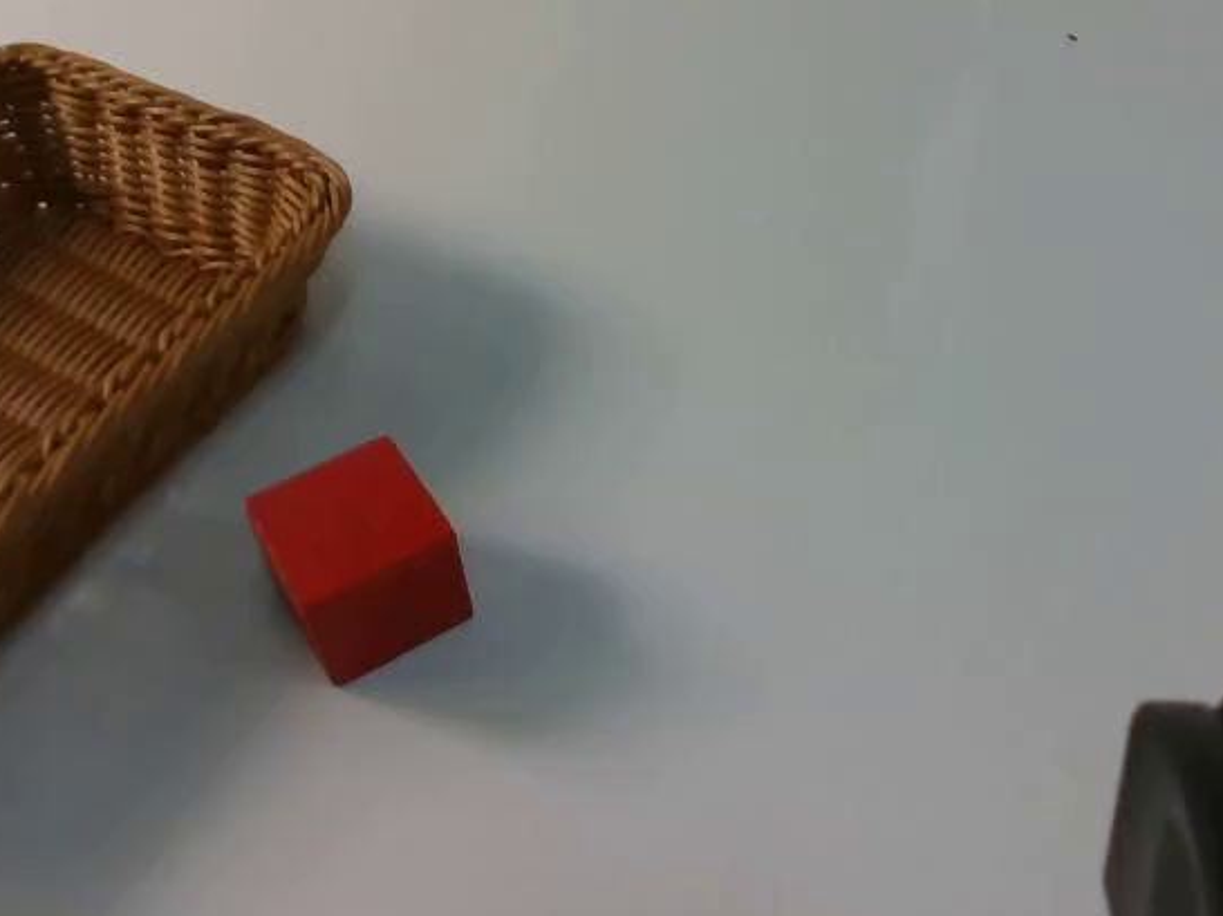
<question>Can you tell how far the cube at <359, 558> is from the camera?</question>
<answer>41.1cm</answer>
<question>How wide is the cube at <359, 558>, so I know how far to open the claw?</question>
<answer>5.3cm</answer>
